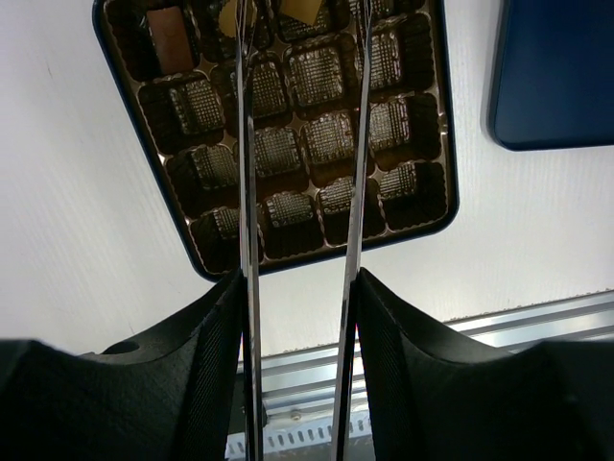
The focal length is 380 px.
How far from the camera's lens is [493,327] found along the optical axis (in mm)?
361

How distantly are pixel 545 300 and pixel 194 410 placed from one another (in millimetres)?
373

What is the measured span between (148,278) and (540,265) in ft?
1.133

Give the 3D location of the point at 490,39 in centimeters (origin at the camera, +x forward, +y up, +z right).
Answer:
(26.0, 13.4, 12.7)

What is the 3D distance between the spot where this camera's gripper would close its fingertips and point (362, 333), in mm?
36

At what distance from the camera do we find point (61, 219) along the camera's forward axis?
0.293 meters

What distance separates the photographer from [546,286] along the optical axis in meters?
0.346

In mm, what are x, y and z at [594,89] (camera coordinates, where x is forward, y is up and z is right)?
(276, 106, 212)

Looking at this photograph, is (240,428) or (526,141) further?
(240,428)

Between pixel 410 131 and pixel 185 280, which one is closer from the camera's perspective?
pixel 410 131

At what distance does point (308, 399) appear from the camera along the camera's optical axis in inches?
15.09

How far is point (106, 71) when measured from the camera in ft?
0.830

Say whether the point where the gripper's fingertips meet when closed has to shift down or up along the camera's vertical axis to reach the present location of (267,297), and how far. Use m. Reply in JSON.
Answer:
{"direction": "down", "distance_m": 0.039}

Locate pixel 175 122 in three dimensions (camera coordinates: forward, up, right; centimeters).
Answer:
(24.7, 7.2, -8.7)

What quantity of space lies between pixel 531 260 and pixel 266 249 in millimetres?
240

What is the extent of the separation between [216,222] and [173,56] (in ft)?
0.389

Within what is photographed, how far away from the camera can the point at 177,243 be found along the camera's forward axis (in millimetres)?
307

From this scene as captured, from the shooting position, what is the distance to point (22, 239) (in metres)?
0.297

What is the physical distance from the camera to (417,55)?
0.749ft

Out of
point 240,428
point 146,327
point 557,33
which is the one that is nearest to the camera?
point 557,33

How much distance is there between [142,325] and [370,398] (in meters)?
0.282

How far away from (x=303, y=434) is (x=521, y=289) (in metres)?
0.267

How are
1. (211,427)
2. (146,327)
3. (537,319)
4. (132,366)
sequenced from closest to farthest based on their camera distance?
(132,366) → (211,427) → (146,327) → (537,319)

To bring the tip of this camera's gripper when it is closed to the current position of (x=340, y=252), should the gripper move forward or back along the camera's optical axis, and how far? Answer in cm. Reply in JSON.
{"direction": "forward", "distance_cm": 10.8}

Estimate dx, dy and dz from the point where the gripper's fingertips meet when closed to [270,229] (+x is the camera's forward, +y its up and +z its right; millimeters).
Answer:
(136, 21, -25)

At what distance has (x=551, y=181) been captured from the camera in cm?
30.4

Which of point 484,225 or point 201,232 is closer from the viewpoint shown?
point 201,232
